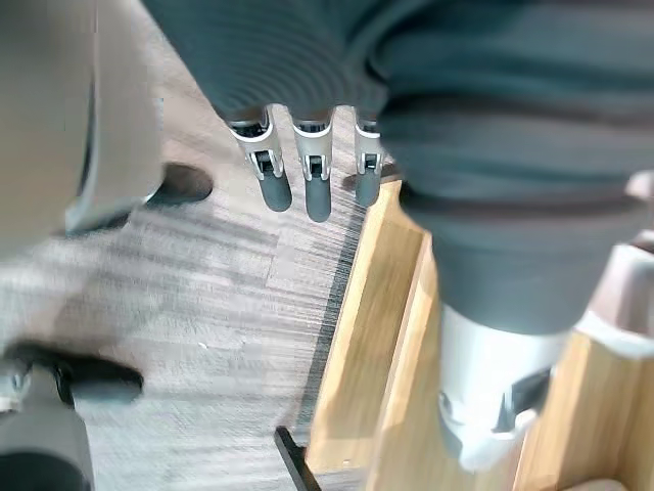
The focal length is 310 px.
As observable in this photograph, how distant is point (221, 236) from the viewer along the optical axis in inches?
20.82

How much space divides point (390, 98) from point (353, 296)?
495 mm

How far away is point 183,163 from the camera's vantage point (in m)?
0.49

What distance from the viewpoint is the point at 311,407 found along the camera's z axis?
633 mm

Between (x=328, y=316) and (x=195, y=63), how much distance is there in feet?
1.95

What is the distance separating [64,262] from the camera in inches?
17.38

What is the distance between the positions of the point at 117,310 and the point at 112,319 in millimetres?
15

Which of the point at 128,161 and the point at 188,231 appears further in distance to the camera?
the point at 188,231

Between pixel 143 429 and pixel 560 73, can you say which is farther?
pixel 143 429

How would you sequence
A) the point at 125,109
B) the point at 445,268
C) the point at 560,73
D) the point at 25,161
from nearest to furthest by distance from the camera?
the point at 560,73 → the point at 445,268 → the point at 25,161 → the point at 125,109

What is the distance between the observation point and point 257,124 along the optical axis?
0.347 feet

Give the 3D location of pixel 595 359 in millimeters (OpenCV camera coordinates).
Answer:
(228, 93, 269)

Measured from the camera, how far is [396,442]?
0.38 m

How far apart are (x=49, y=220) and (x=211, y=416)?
0.49 metres

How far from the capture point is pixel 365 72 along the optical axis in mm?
62

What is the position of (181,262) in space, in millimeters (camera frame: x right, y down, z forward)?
(-254, 14, 506)

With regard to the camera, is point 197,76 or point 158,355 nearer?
point 197,76

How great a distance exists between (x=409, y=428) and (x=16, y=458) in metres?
0.38

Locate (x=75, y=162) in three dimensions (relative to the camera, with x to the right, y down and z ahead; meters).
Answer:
(-0.140, -0.049, 0.164)

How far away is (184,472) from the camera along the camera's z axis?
0.53 m

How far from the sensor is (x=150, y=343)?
1.629 feet

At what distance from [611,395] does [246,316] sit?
0.50 meters

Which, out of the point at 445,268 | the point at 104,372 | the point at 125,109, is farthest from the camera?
the point at 104,372
